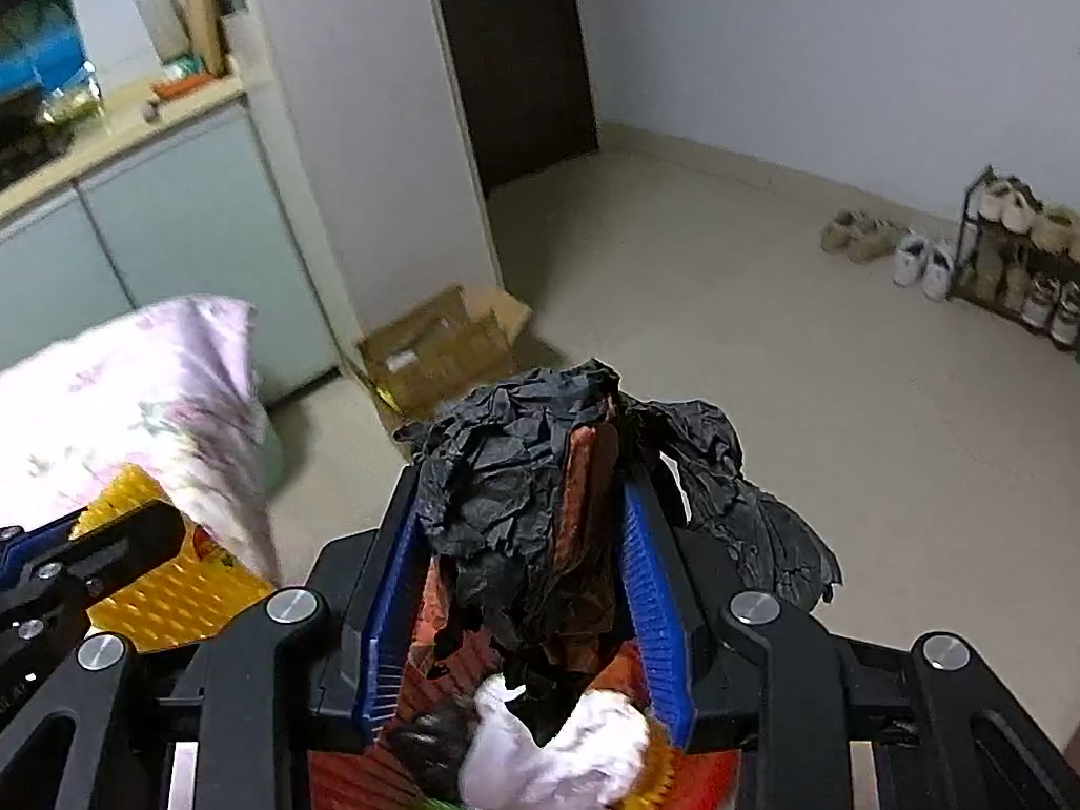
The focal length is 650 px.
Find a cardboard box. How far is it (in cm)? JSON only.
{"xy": [451, 347], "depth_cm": 117.4}
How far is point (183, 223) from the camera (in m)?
1.17
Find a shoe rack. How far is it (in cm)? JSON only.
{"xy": [977, 234], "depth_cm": 127.4}
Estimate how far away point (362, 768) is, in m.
0.27
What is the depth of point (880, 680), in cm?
6.4
